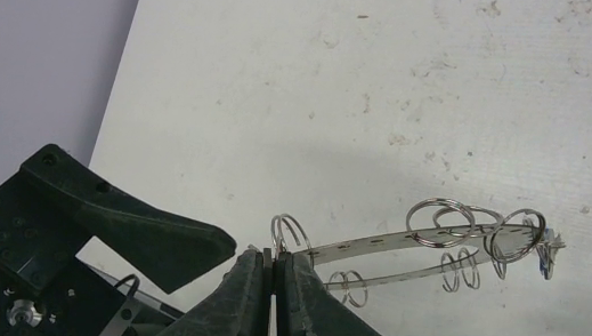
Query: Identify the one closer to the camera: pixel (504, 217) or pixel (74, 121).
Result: pixel (504, 217)
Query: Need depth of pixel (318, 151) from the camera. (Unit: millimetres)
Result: about 494 mm
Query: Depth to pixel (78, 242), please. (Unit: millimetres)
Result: about 240 mm
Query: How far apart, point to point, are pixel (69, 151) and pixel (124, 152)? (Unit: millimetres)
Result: about 103 mm
